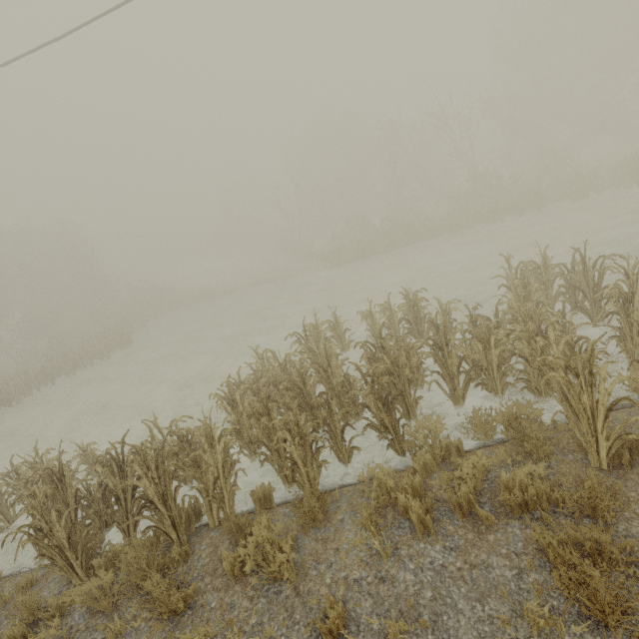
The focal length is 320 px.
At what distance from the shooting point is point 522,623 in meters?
2.88

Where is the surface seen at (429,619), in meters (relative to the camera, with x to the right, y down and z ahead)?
(1.08, 2.93, 3.12)

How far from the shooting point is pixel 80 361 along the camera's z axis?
23.8 meters

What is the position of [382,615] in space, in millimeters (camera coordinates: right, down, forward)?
(651, 3040, 3281)

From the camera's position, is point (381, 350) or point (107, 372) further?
point (107, 372)

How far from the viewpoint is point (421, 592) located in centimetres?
335

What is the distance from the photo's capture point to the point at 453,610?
3.13m

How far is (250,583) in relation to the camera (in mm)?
4062

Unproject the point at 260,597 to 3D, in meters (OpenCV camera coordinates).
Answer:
(-0.72, 3.36, 3.86)

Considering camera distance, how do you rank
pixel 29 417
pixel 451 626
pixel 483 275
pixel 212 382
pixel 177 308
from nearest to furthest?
pixel 451 626 < pixel 212 382 < pixel 483 275 < pixel 29 417 < pixel 177 308

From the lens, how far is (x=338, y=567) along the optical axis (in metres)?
3.88

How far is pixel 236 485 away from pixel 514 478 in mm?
4121

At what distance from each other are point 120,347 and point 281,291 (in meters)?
13.9

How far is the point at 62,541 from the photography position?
4785 millimetres

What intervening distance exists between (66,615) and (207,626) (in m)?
2.61

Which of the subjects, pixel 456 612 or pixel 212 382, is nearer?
pixel 456 612

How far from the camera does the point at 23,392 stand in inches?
791

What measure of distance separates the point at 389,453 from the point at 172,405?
9372 millimetres

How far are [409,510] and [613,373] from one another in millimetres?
4919

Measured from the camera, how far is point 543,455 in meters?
4.21

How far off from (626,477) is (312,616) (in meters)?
3.94

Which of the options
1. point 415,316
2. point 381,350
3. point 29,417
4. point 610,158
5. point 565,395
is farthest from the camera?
point 610,158

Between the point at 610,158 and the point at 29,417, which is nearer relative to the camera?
the point at 29,417
